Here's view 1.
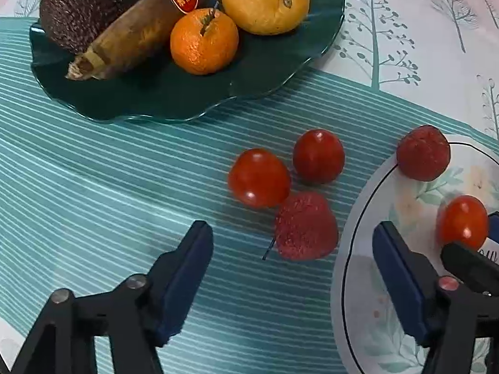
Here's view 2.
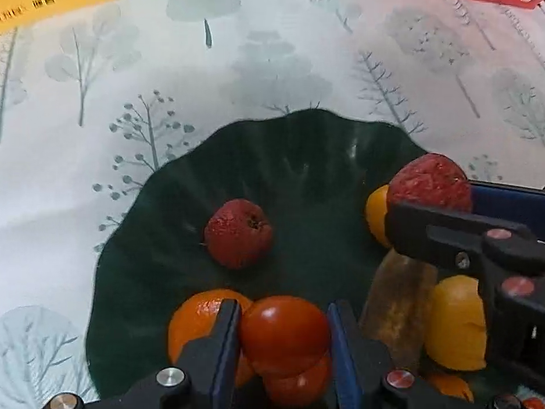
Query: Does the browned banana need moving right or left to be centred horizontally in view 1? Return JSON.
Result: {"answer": "right"}
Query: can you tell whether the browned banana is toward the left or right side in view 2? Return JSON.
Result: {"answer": "right"}
